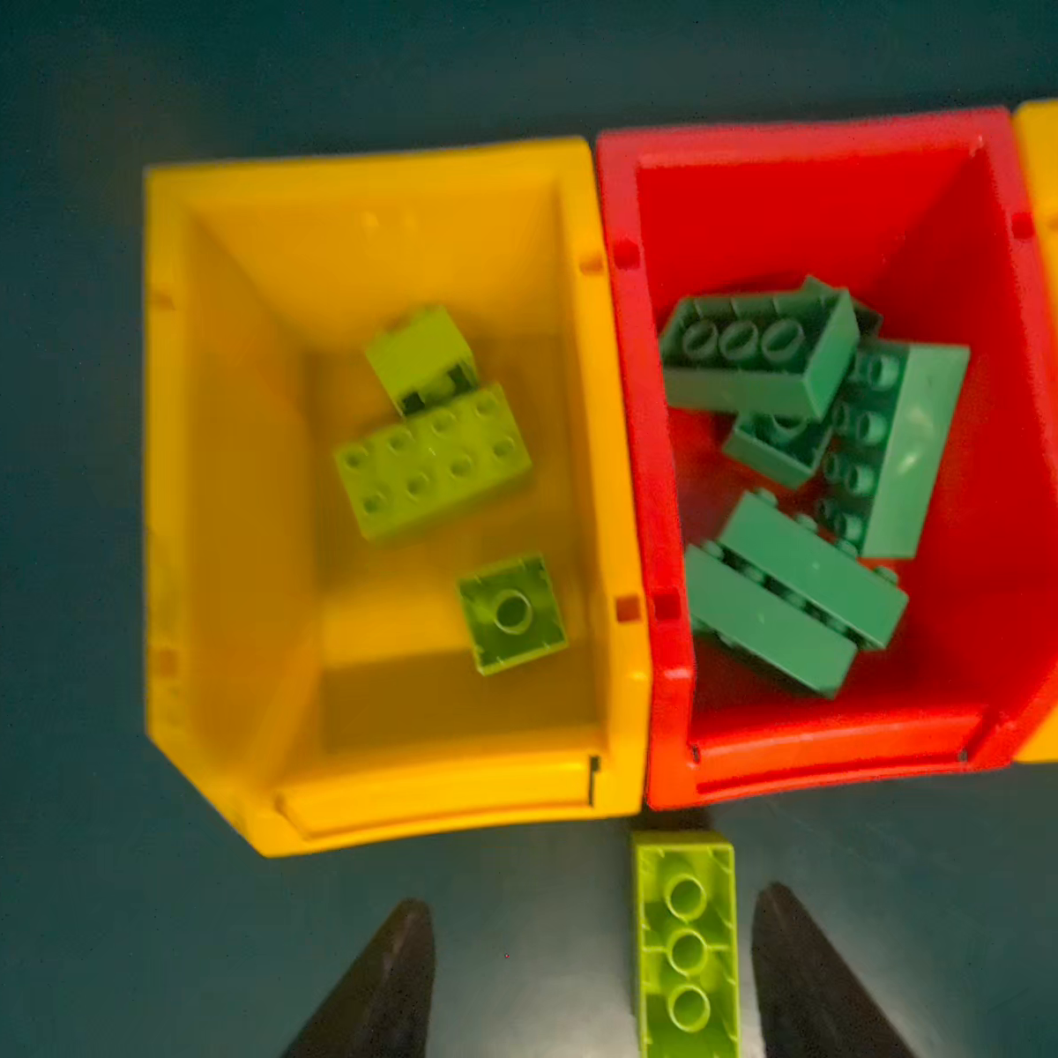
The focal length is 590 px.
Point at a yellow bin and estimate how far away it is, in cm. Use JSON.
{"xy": [326, 714], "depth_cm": 21.4}
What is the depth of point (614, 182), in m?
0.17
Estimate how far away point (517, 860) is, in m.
0.21
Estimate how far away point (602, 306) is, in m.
0.16
